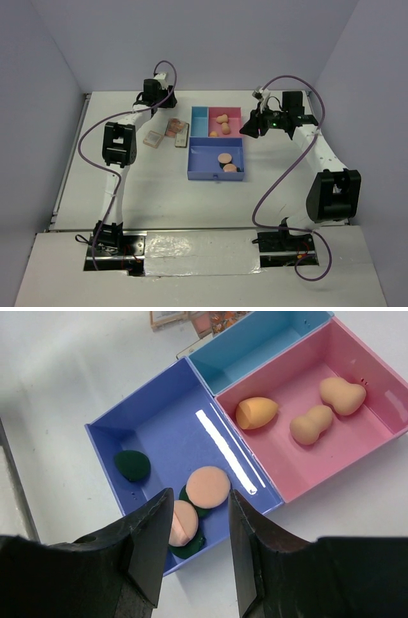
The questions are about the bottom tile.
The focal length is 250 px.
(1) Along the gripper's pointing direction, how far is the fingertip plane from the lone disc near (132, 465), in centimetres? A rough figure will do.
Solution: About 15 centimetres
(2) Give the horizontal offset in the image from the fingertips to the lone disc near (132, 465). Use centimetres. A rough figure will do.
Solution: 11 centimetres to the left
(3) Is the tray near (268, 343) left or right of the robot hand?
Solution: Right
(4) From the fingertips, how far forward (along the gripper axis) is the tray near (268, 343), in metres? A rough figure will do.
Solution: About 0.30 metres
